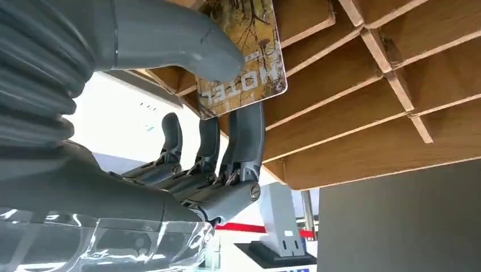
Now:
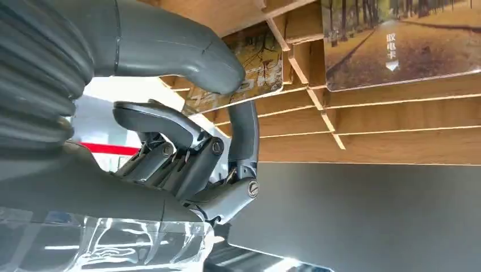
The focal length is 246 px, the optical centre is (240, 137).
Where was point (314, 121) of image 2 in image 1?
[382, 104]
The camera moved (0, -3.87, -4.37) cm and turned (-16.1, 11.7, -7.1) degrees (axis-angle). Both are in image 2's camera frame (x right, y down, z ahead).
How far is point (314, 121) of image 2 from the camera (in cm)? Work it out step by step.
Same point in image 1: (382, 104)
Lens distortion: small
With the camera's turn undone = (382, 104) rotated by (16.1, -11.7, 7.1) degrees = (335, 51)
Disparity in y = 51 - 121 = -70 px
Pixels from centre = 51 - 137 = -86 px
Depth = (focal length * move down - pixels from centre * move ahead) / disparity = (246 * (-3.87) - (-86) * (-4.37)) / (-70) = (-952.02 - 375.82) / (-70) = -1327.84 / (-70) = 19.0 cm
